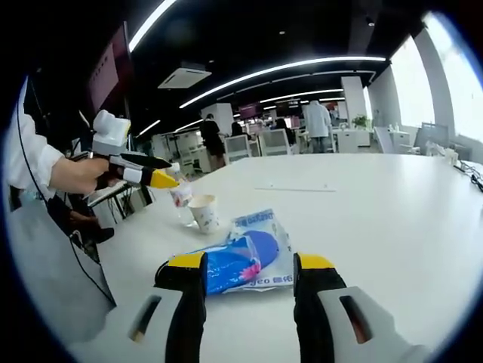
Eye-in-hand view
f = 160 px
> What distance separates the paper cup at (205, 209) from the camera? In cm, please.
34.3 cm
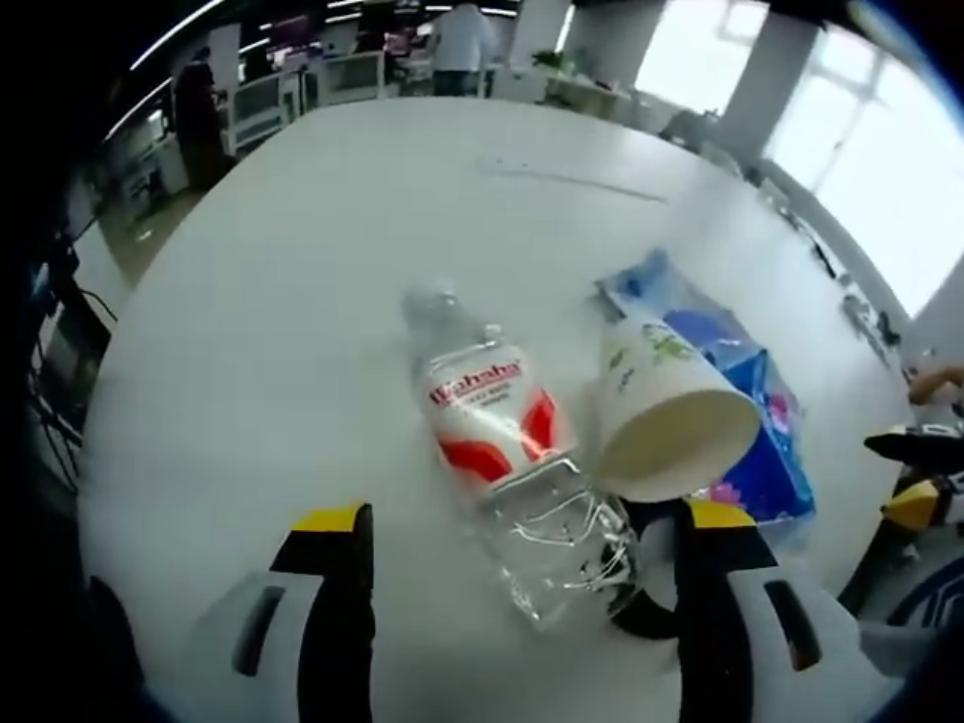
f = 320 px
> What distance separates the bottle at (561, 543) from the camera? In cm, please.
14.1 cm
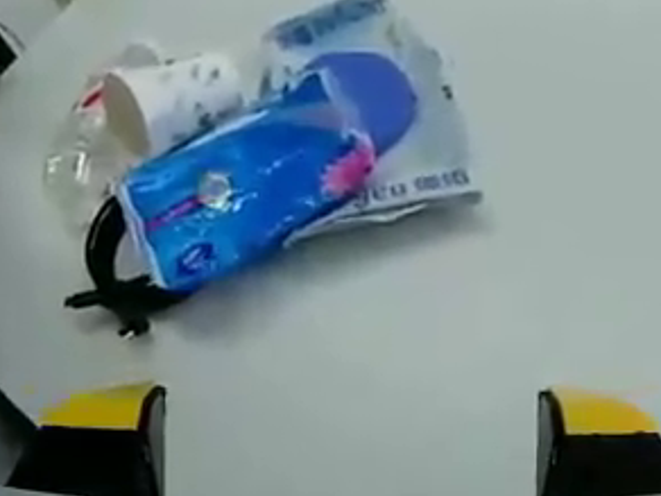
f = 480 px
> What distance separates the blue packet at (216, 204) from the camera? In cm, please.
24.1 cm
